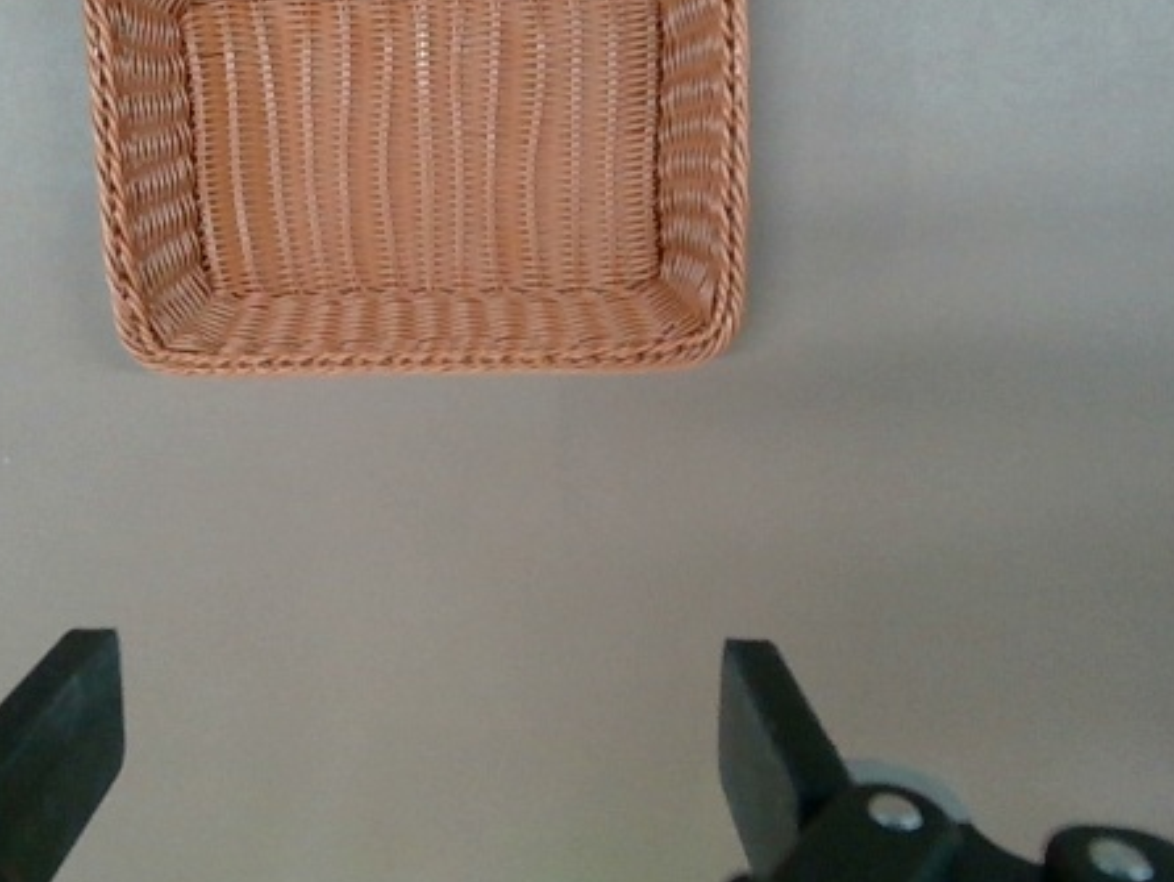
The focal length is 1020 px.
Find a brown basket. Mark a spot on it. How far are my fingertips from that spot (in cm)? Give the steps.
Where the fingertips would meet: at (423, 694), depth ~ 16.4 cm
Brown basket: at (411, 138), depth ~ 59.8 cm
Forward = object depth - fingertip depth = 59.8 - 16.4 = 43.4 cm
Right of the fingertips ~ -3.4 cm
Down from the fingertips ~ -16.2 cm
Straight-line distance = sqrt(forward**2 + right**2 + down**2) = sqrt(43.4**2 + (-3.4)**2 + (-16.2)**2) = 46.4 cm
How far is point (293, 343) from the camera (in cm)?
57.4
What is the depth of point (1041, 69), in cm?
59.4
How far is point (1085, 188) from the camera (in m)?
0.605
